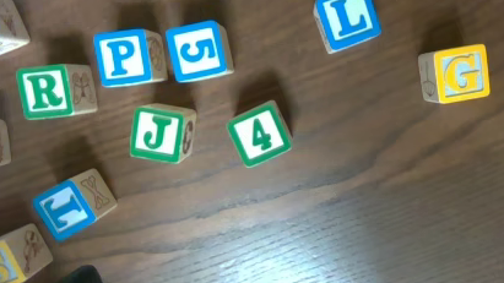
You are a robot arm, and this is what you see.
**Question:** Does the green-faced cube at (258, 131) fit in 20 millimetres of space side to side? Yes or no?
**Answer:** No.

